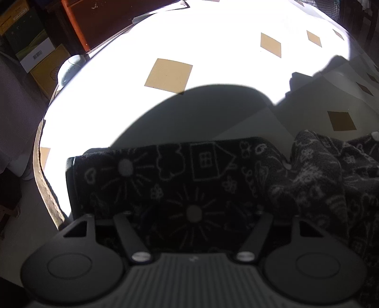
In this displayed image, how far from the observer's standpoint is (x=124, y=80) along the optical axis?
161 millimetres

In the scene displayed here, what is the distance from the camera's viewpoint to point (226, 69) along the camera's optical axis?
0.18 metres

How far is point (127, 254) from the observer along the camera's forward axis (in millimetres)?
61

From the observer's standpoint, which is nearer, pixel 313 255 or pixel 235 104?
pixel 313 255

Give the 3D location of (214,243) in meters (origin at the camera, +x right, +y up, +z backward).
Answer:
(0.016, -0.063, -0.130)

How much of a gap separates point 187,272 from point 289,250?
41mm

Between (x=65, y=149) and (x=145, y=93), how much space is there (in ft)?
0.33

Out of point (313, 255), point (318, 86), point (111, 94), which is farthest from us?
point (318, 86)

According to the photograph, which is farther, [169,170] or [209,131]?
[209,131]

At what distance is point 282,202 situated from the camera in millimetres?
107

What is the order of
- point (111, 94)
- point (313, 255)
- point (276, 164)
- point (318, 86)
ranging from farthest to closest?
point (318, 86) > point (111, 94) > point (276, 164) > point (313, 255)

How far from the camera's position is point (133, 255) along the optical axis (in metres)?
0.06

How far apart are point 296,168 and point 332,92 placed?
0.20 metres

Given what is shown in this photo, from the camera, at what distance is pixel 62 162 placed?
14.1 cm

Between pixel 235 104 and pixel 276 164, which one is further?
pixel 235 104

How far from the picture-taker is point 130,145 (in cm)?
14.9

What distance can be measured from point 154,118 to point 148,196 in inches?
2.85

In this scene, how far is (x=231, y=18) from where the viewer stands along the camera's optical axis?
8.06 inches

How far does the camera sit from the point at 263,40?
204mm

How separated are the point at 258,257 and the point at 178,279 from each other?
0.03m

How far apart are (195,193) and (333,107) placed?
23.1cm

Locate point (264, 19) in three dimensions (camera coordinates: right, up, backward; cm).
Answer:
(12.5, 25.6, -21.9)

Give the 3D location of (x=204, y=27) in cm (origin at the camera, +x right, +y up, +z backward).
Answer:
(1.4, 18.8, -19.1)
